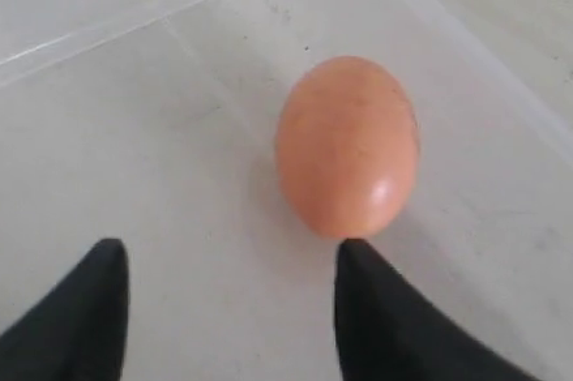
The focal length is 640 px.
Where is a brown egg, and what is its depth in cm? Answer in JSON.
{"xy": [346, 135], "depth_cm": 17.6}
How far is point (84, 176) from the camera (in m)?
0.209
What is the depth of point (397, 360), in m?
0.085
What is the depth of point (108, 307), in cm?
9.3
